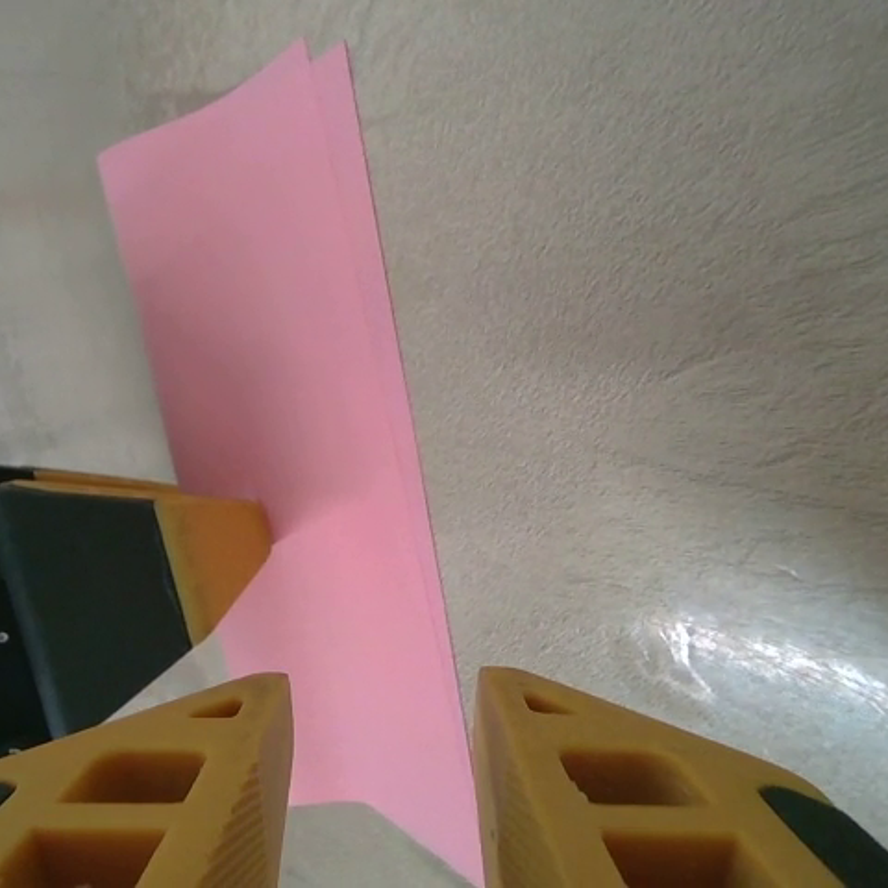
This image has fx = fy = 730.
Q: what move, relative to the hand itself, reaches the paper near (291, 370)
No need to be exact.
A: 1 in to the left, 0 in up and 4 in forward
